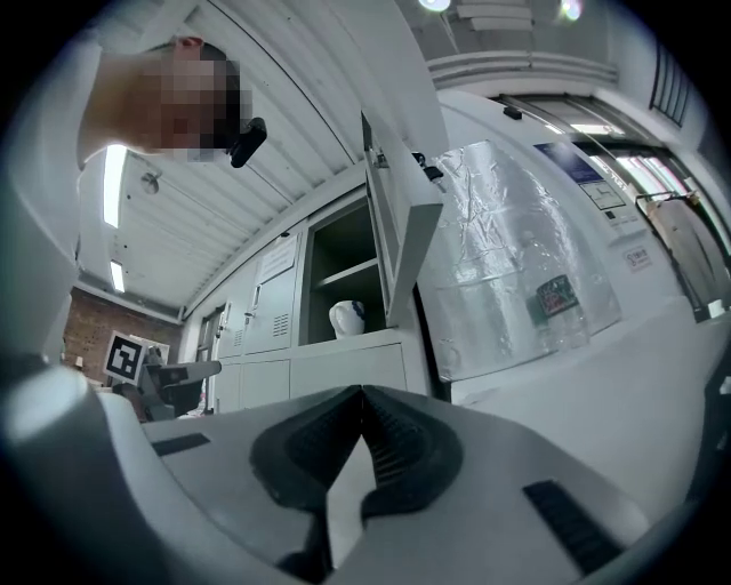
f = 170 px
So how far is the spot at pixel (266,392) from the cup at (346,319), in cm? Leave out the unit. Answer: 32
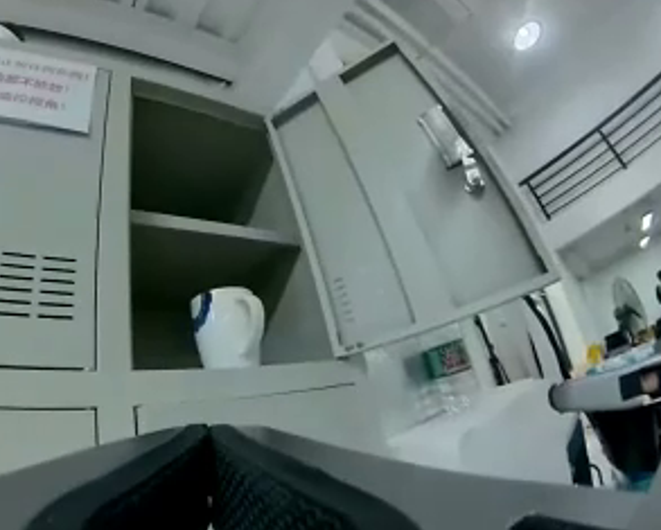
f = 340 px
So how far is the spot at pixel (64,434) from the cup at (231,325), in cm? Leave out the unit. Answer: 20
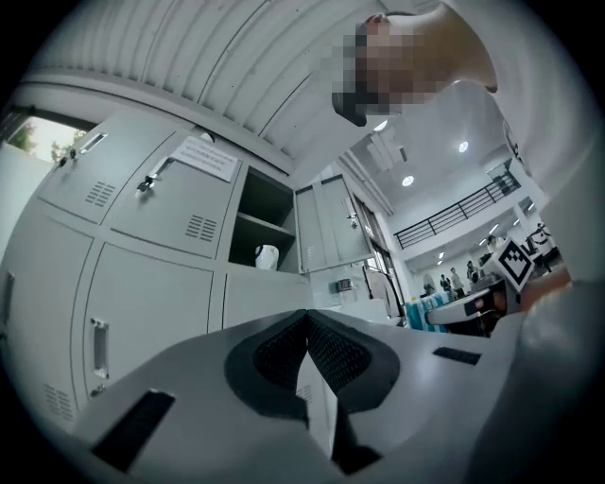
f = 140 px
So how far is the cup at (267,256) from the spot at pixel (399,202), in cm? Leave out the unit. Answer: 683
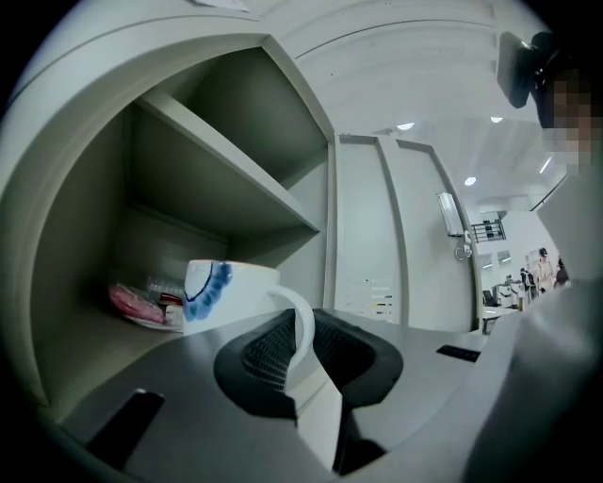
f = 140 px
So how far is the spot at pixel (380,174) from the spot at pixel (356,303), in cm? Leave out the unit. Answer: 23
